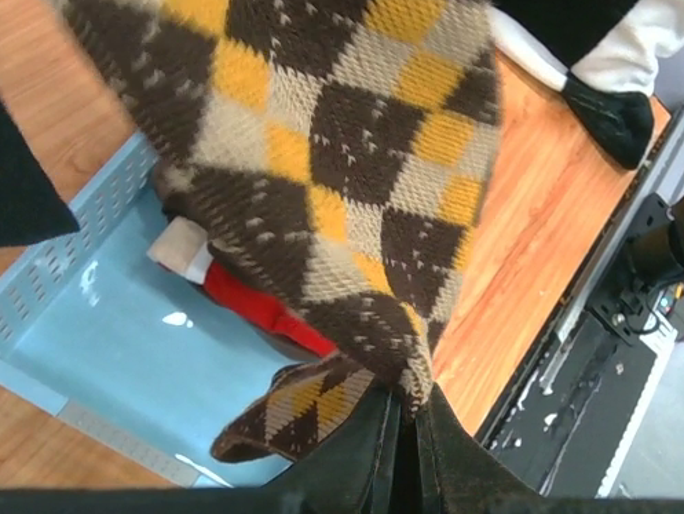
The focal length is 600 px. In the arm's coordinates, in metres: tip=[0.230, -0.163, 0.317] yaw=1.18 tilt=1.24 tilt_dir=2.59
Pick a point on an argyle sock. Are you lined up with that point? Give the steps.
Argyle sock: pixel (304, 86)
Going straight down, the gripper lands at: (219, 468)
Offset right in the image: about -0.043 m (measured in the arm's xy plane; from this camera angle, the point appears right of the landing spot)
Offset up in the image: about 0.041 m
Image right, in the arm's axes = (cos(yaw), sin(yaw)) = (cos(1.18), sin(1.18)) = (0.381, 0.925)
Image up, in the arm's axes = (-sin(yaw), cos(yaw)) = (-0.925, 0.381)
Move = offset right * image right + offset up * image up = -0.043 * (0.381, 0.925) + 0.041 * (-0.925, 0.381) = (-0.054, -0.024) m
Target = tip + move = (0.230, -0.163) + (-0.054, -0.024) = (0.176, -0.187) m
Distance to move = sqrt((-0.054)^2 + (-0.024)^2) = 0.059 m
Lined up (within 0.02 m)? 0.059 >= 0.02, so no
